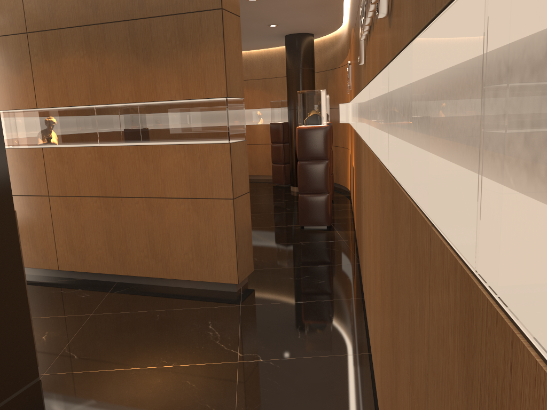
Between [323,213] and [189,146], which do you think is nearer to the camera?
[189,146]

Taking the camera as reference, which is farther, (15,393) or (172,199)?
(172,199)

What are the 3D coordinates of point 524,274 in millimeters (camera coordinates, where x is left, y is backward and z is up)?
(-257, -485, -71)

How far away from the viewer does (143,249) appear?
15.8 feet

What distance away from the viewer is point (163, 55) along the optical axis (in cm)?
433

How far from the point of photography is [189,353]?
345 centimetres

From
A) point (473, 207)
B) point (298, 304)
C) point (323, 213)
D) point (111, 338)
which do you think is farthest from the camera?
point (323, 213)

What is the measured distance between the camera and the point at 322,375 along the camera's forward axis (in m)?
3.09

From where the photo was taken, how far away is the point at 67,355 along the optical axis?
3501 mm

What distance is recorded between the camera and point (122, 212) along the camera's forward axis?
4807 mm

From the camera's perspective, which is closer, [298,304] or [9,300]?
[9,300]

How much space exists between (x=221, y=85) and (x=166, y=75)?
0.56m

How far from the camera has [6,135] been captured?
16.7 ft

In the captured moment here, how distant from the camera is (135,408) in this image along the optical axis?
282cm

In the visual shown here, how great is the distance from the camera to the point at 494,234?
0.58 metres

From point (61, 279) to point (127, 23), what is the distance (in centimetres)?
282

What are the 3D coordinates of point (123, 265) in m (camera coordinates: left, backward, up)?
(1.56, -4.93, -0.63)

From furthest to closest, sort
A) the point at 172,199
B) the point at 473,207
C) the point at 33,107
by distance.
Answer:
the point at 33,107 → the point at 172,199 → the point at 473,207

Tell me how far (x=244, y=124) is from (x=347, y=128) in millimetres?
5359

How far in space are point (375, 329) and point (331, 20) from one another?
7152mm

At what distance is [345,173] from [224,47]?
6.22 meters

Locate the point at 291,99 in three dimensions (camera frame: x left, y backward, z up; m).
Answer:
(-0.39, -10.08, 2.25)

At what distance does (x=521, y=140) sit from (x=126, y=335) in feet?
12.3
